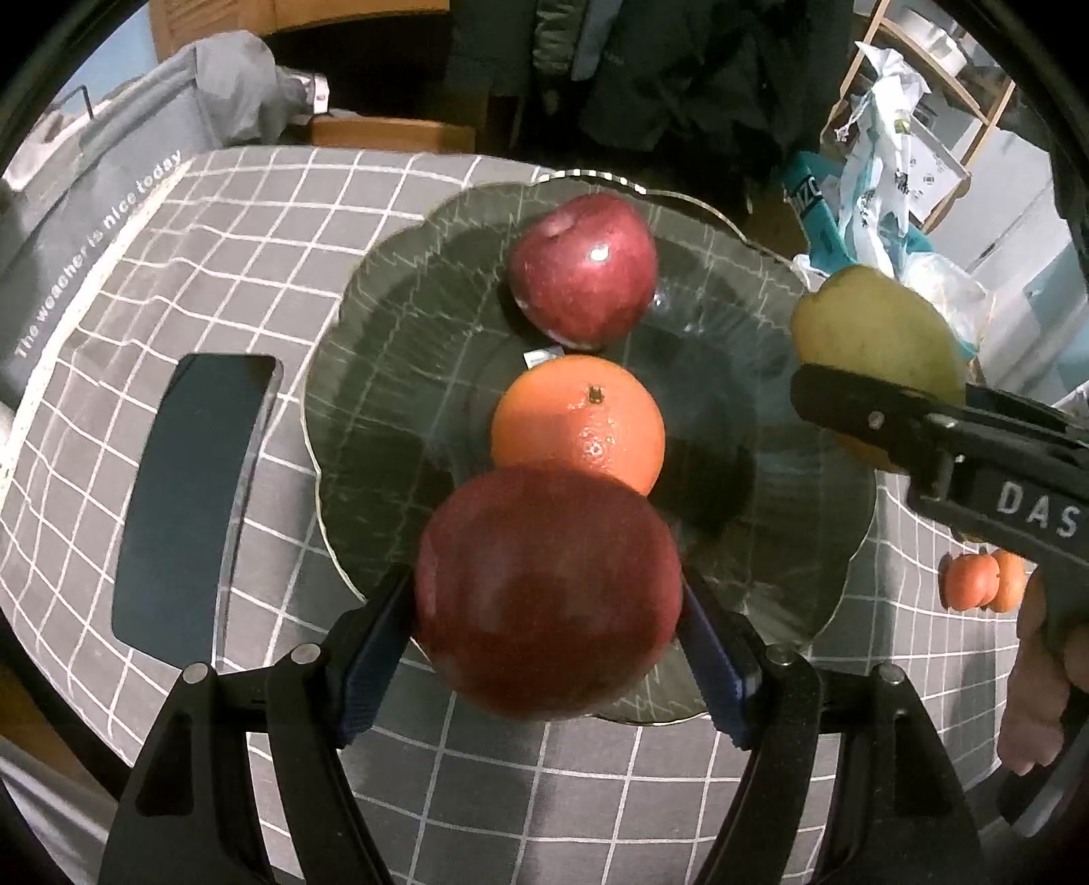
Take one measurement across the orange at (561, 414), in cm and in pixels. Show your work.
Real size ≈ 6.1 cm
Opposite edges: (498, 402), (665, 434)
Size in pixels = sqrt((665 - 498)^2 + (434 - 402)^2) = 170 px
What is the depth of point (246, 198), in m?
0.201
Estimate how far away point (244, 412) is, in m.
0.164
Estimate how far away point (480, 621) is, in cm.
8.1
